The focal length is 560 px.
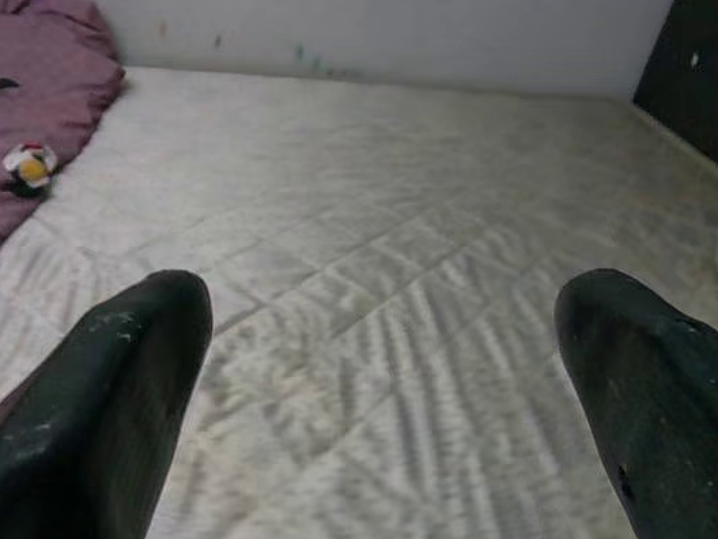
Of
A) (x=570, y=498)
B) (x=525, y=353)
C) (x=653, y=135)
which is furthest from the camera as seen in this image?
(x=653, y=135)

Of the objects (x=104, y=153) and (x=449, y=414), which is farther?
(x=104, y=153)

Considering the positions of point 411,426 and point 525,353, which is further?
point 525,353

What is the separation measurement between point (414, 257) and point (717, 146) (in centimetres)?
79.3

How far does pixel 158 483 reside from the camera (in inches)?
3.19

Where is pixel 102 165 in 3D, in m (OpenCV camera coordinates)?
(-0.400, -0.162, 0.856)

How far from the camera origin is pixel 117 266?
0.676 metres

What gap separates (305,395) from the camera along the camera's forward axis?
55.6 cm

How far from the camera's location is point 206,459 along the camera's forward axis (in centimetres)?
48.7

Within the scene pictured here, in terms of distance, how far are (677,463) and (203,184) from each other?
0.840m

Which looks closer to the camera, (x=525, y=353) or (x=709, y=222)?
(x=525, y=353)

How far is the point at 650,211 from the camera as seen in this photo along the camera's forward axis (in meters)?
0.956

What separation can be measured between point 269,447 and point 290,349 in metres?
0.123

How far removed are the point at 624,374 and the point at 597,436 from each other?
16 millimetres

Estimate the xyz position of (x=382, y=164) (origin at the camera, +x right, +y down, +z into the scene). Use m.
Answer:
(0.041, -0.183, 0.970)

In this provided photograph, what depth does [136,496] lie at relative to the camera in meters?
0.072

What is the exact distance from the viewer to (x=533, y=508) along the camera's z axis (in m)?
0.488

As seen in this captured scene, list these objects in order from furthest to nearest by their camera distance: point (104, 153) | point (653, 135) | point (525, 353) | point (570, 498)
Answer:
1. point (653, 135)
2. point (104, 153)
3. point (525, 353)
4. point (570, 498)

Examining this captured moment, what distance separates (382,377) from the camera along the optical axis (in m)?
0.586

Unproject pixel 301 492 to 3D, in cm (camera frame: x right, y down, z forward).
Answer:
(-5.0, 19.0, 47.3)

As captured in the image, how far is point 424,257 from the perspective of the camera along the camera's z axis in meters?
0.764

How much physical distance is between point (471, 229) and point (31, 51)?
85.3 cm

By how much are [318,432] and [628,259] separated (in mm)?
563
